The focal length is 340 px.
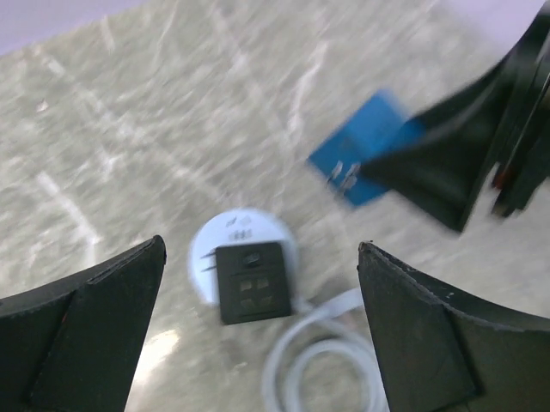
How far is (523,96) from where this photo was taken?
0.487 ft

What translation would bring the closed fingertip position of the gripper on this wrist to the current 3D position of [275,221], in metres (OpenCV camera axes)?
(0.007, -0.004, 0.187)

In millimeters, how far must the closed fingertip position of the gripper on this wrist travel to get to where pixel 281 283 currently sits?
115

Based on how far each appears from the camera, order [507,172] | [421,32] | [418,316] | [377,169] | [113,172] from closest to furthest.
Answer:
[418,316]
[507,172]
[377,169]
[113,172]
[421,32]

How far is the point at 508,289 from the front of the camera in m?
0.380

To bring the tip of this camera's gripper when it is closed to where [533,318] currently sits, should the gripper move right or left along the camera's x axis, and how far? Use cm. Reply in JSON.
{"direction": "right", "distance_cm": 6.1}

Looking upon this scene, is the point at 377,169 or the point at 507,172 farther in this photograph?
the point at 377,169

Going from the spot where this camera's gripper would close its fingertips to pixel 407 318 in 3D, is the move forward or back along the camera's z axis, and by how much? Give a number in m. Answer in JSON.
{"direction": "back", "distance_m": 0.055}

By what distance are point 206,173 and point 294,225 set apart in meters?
0.114

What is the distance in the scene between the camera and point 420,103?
46.5 cm

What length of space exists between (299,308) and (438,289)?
26.0 cm

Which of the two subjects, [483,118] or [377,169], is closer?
[483,118]

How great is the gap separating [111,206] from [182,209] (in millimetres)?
73

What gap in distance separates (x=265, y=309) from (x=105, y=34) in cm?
40.8

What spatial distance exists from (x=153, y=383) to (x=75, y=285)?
250mm

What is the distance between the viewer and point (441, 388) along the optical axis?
0.249ft

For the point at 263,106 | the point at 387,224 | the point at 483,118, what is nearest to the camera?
the point at 483,118

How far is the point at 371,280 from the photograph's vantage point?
12.8 centimetres

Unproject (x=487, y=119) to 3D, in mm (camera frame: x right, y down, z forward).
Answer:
(104, -43, 162)

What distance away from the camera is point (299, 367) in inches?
12.49

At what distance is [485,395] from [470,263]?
37.2 centimetres

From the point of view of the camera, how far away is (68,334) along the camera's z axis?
80mm

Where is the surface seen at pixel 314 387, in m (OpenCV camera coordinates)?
(0.038, 0.168, 0.313)

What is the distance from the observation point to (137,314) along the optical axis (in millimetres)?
120

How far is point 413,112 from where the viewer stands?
1.500 ft

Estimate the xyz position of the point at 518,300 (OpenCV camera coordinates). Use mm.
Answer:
(277, 105, 376)

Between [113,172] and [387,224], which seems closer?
[113,172]
